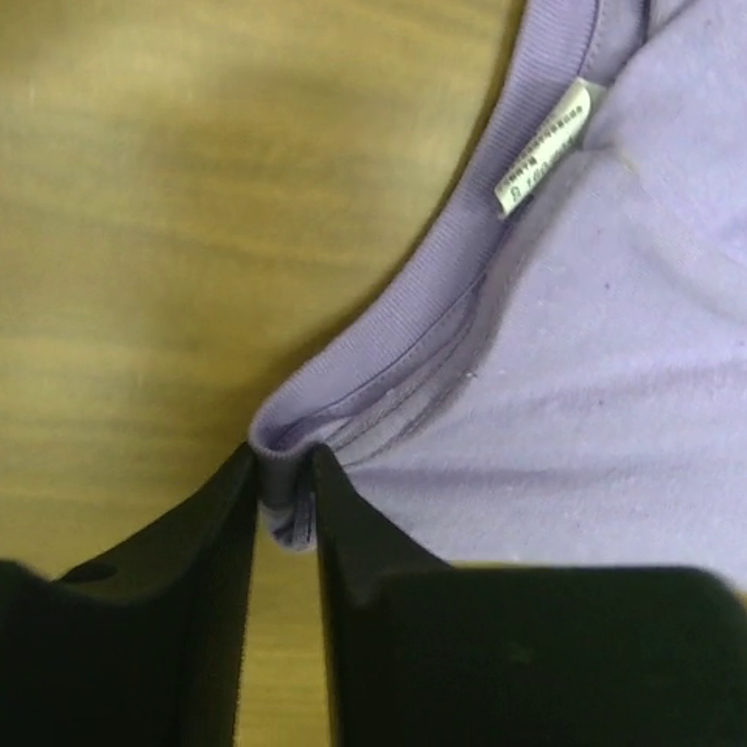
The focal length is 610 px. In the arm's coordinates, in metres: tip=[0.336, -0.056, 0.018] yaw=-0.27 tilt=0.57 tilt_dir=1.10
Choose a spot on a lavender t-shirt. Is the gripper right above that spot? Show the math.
Lavender t-shirt: pixel (568, 388)
Going straight down, the gripper lands at: (281, 457)
Offset right in the picture ≈ 0.070 m
Offset up in the picture ≈ 0.016 m
Picture right, in the arm's axes = (cos(yaw), sin(yaw)) = (cos(-0.27), sin(-0.27)) = (0.964, -0.267)
Picture up, in the arm's axes = (-sin(yaw), cos(yaw)) = (0.267, 0.964)
Move = offset right · picture right + offset up · picture up = 0.070 · (0.964, -0.267) + 0.016 · (0.267, 0.964) = (0.072, -0.003) m
New position = tip + move = (0.336, -0.056) + (0.072, -0.003) = (0.408, -0.059) m
Length of the move = √(0.072² + (-0.003)²) = 0.072 m
Lined up (within 0.02 m)? 0.072 ≥ 0.02, so no
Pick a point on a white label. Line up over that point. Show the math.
White label: pixel (561, 128)
Going straight down, the gripper lands at: (281, 457)
Offset right in the picture ≈ 0.060 m
Offset up in the picture ≈ 0.075 m
Picture right, in the arm's axes = (cos(yaw), sin(yaw)) = (cos(-0.27), sin(-0.27)) = (0.964, -0.267)
Picture up, in the arm's axes = (-sin(yaw), cos(yaw)) = (0.267, 0.964)
Move = offset right · picture right + offset up · picture up = 0.060 · (0.964, -0.267) + 0.075 · (0.267, 0.964) = (0.078, 0.056) m
New position = tip + move = (0.336, -0.056) + (0.078, 0.056) = (0.414, 0.000) m
Length of the move = √(0.078² + 0.056²) = 0.096 m
Already lined up (within 0.02 m)? 0.096 ≥ 0.02, so no
